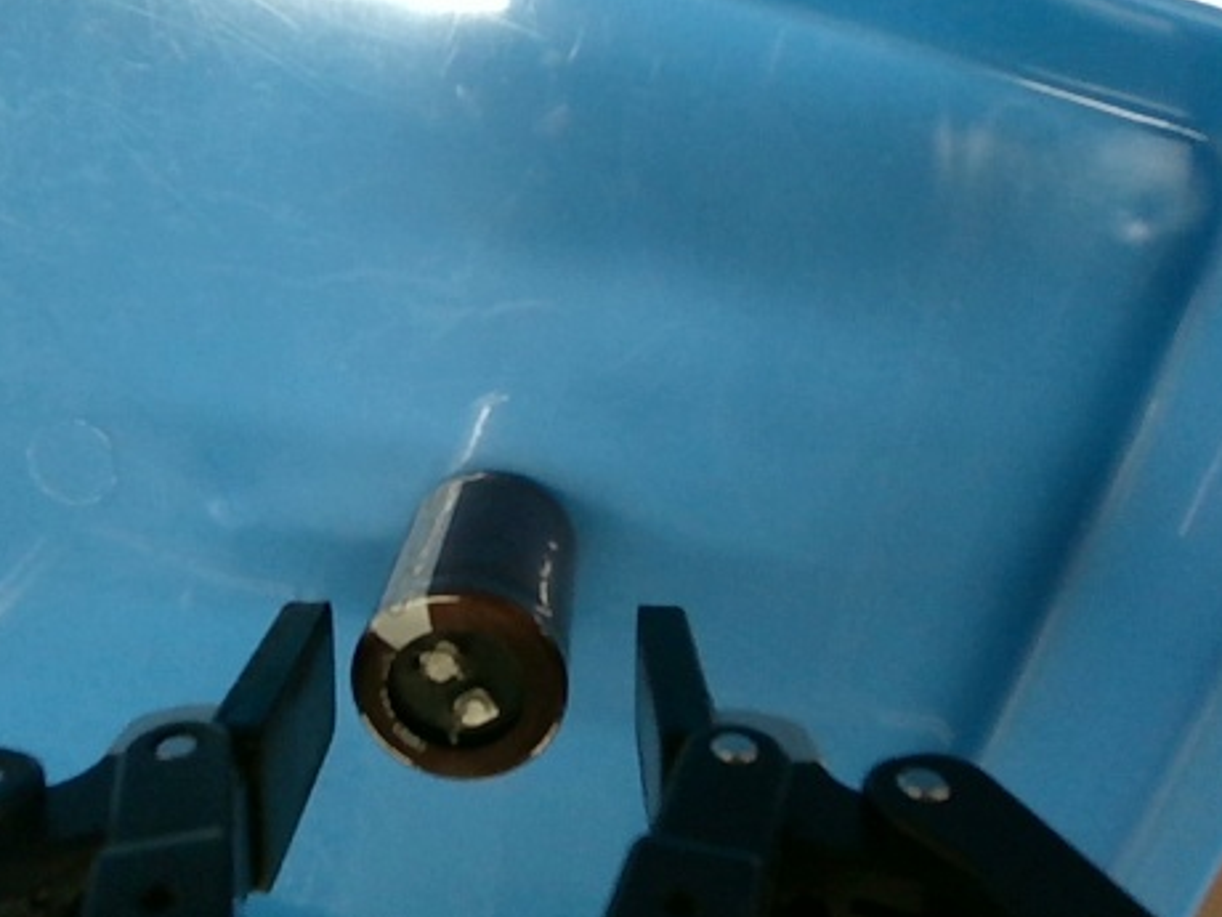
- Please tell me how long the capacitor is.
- 5.0 centimeters
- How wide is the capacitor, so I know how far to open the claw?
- 2.7 centimeters
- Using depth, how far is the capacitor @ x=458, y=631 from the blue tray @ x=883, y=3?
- 10.8 centimeters
